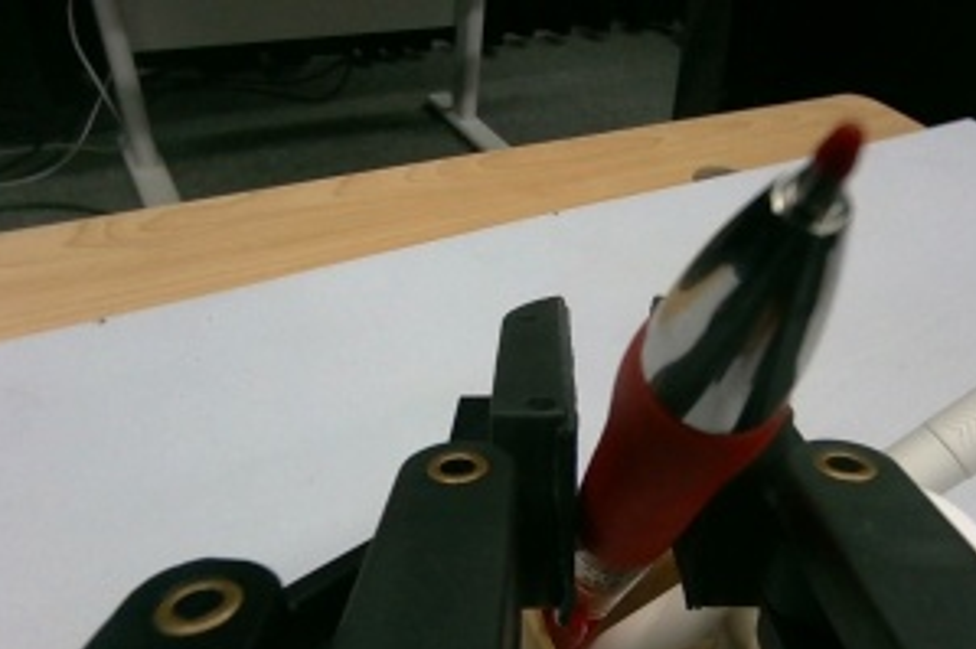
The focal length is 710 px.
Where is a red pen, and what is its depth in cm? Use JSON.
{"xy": [723, 340], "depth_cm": 6.1}
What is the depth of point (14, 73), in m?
1.317
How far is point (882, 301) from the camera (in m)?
0.343
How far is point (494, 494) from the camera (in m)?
0.074
